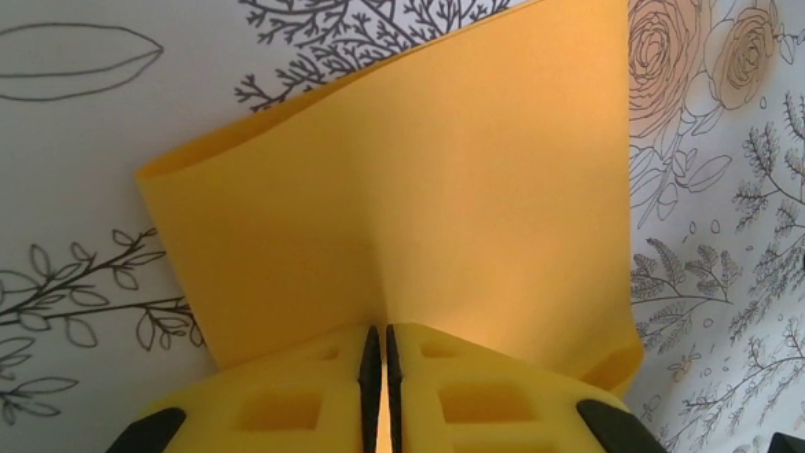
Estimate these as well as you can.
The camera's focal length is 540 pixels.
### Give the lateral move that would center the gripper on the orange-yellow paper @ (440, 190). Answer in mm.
right by 10 mm

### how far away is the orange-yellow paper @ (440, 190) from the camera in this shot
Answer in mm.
approximately 91 mm

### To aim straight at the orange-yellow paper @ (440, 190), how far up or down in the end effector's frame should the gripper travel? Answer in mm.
up by 26 mm

